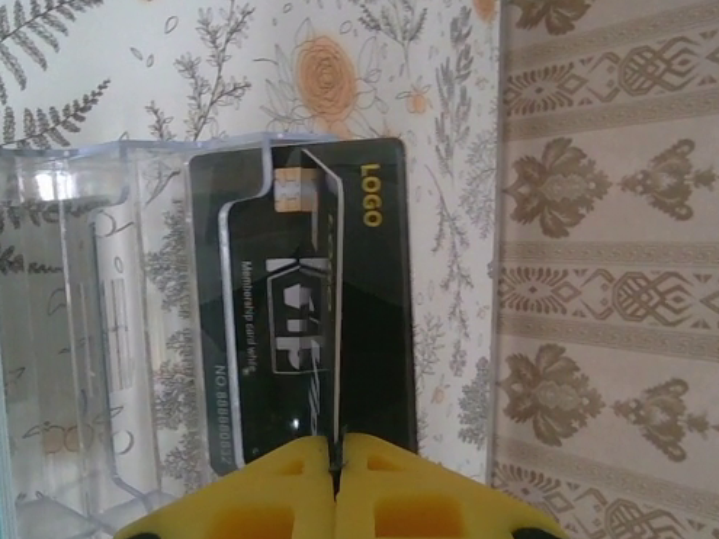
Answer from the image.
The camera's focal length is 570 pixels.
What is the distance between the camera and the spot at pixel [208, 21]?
8.7 inches from the camera.

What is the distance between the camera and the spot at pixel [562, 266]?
15.5 inches from the camera.

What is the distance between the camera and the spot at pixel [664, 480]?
13.7 inches from the camera.

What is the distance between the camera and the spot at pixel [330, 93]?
10.7 inches from the camera.

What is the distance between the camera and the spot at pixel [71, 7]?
7.3 inches from the camera.

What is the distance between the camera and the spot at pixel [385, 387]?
5.4 inches from the camera.

